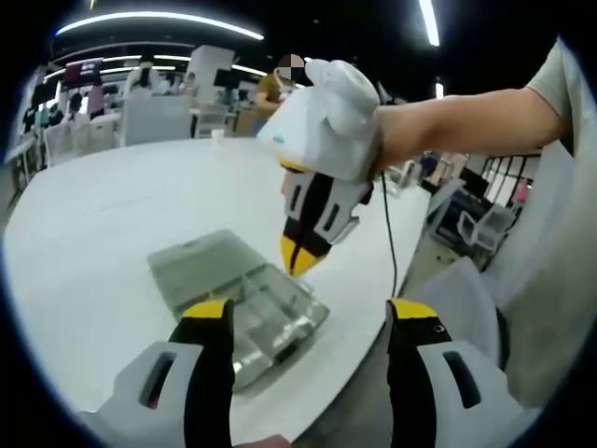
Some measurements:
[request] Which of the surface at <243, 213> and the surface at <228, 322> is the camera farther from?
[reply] surface at <243, 213>
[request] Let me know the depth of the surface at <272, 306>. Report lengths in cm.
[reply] 22.0
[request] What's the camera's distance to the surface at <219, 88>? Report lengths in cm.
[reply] 319.0
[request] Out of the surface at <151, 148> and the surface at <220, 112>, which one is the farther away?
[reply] surface at <220, 112>
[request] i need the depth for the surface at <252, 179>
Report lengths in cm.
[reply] 64.9
